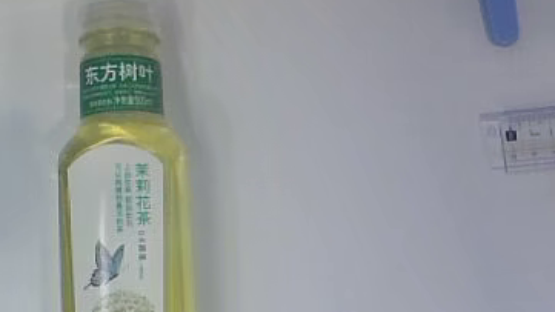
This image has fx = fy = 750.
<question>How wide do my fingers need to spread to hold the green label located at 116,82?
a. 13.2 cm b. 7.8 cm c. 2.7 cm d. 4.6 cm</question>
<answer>c.</answer>
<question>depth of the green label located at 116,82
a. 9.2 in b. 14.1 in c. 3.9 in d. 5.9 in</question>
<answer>b.</answer>
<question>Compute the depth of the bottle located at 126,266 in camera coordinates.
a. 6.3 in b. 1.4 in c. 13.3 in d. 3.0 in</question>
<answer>c.</answer>
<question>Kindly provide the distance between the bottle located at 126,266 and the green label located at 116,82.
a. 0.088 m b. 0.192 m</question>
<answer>a.</answer>
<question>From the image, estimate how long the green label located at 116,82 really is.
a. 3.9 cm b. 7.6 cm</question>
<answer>a.</answer>
